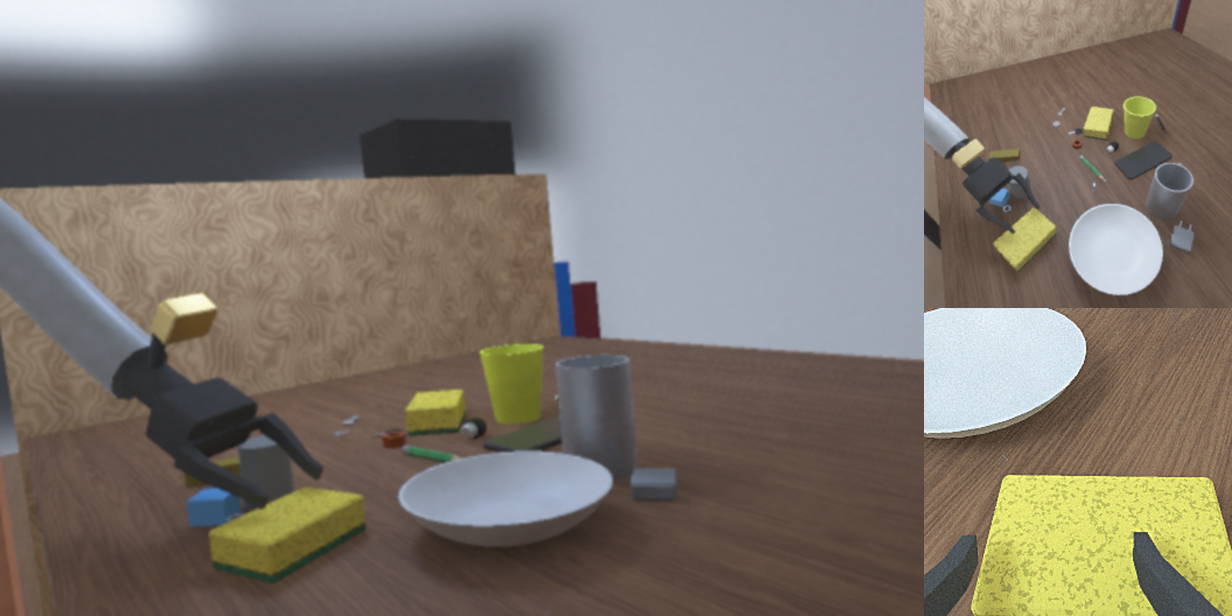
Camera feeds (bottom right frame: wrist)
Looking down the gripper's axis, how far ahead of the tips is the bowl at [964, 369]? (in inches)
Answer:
7.3 inches
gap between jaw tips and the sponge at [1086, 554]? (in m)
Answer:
0.017 meters
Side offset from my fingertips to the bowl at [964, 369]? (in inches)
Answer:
3.4 inches to the left
